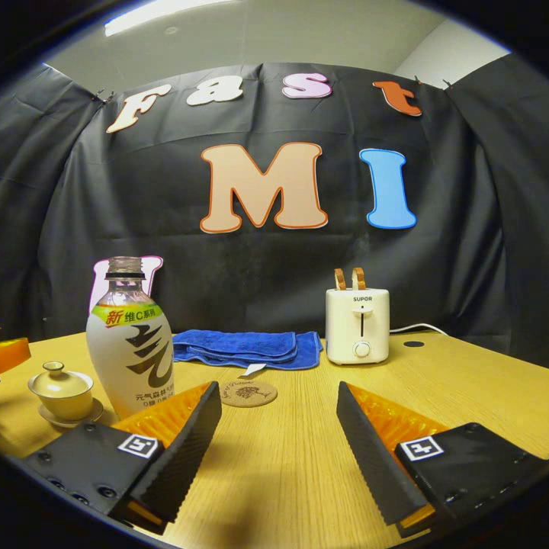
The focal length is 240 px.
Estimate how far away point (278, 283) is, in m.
0.74
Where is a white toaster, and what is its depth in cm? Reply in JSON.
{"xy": [357, 324], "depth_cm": 44.4}
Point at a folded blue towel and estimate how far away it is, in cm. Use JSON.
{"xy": [247, 347], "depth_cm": 56.7}
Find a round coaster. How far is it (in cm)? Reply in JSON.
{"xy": [248, 393], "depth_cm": 35.8}
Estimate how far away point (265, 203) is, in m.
0.72
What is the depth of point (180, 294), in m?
0.71
